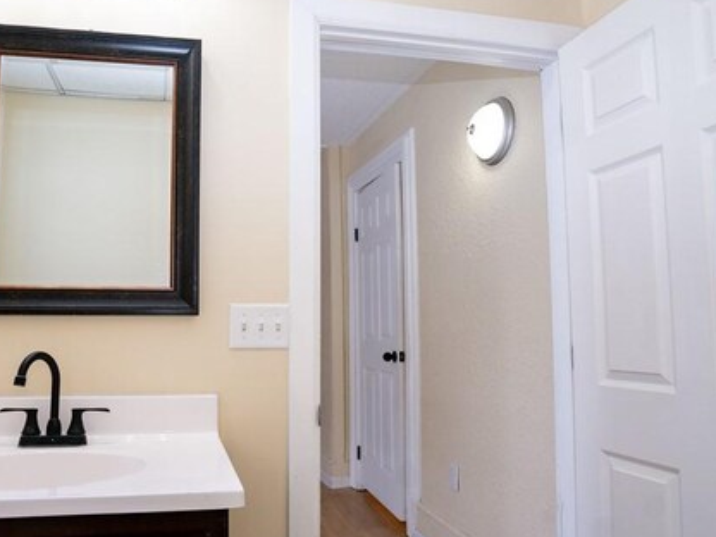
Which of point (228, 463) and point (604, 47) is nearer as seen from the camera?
point (228, 463)

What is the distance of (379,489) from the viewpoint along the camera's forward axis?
345 cm

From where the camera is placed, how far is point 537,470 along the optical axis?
204 cm

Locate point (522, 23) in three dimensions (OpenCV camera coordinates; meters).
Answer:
(0.49, -0.74, 1.77)

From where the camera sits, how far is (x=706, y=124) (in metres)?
1.35

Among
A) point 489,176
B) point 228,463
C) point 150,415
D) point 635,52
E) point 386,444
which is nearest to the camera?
point 228,463

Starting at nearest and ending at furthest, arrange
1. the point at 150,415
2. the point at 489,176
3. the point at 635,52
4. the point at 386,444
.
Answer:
the point at 150,415 → the point at 635,52 → the point at 489,176 → the point at 386,444

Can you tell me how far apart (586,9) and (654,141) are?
24.8 inches

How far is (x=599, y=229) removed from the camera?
1.65m

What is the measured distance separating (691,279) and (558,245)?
482 millimetres

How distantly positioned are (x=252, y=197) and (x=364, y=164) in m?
2.44

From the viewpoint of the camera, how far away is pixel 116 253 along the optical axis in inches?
52.1

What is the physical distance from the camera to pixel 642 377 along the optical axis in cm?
150

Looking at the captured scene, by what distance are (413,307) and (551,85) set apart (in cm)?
146

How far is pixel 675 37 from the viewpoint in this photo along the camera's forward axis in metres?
1.44

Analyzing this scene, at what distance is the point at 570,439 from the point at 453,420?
93 centimetres

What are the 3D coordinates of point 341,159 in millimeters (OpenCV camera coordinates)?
(-140, -822, 4191)

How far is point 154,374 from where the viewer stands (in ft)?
4.31

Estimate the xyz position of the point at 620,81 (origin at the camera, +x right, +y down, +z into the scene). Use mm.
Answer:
(691, -498, 1600)

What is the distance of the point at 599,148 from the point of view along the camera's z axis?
1657mm

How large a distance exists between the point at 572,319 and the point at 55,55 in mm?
1622

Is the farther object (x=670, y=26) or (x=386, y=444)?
(x=386, y=444)

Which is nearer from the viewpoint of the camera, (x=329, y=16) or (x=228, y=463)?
(x=228, y=463)
